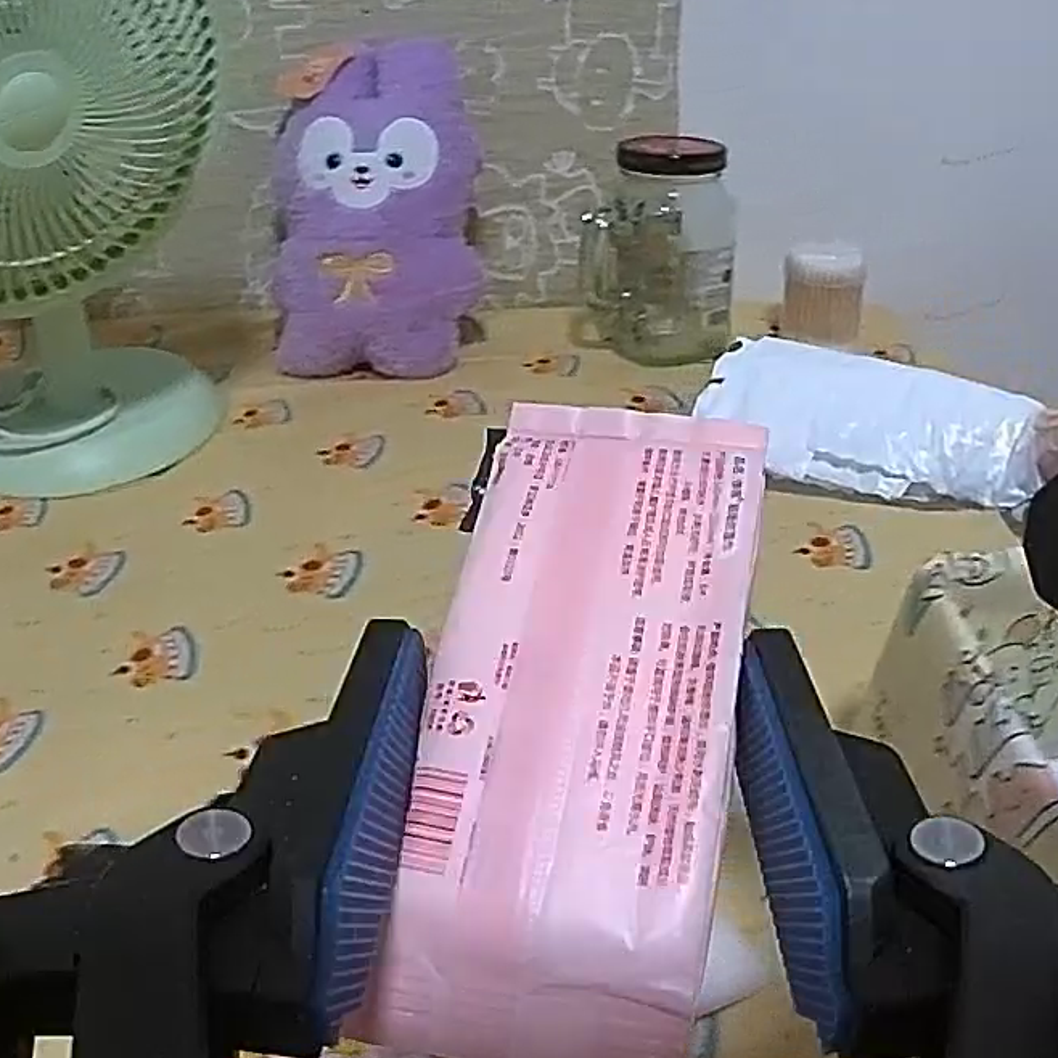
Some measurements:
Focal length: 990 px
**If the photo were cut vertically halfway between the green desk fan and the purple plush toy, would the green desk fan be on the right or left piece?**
left

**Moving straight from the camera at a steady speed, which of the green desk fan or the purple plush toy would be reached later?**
the purple plush toy

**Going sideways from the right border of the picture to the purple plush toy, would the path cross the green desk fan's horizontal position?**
no

